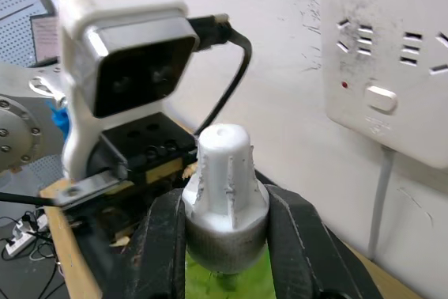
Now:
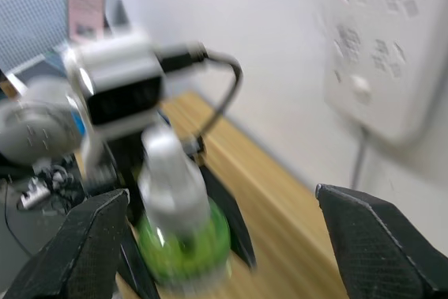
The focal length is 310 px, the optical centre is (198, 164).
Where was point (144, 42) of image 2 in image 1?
moved
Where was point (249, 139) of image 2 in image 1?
hidden
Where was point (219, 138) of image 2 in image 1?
hidden
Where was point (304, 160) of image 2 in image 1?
[308, 187]
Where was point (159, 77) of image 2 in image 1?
moved
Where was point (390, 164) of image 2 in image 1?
[427, 193]
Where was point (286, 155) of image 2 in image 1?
[285, 181]
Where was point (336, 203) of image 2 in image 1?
on the gripper
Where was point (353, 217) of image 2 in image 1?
on the gripper
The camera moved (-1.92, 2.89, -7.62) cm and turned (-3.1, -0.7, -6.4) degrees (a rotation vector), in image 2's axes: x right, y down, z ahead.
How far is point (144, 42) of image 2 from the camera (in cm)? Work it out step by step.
Same point in image 1: it moved, so can't triangulate
Estimated depth ~ 16.3 cm
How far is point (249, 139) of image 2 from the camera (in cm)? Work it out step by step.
Same point in image 1: hidden, so can't triangulate
Estimated depth ~ 58.0 cm
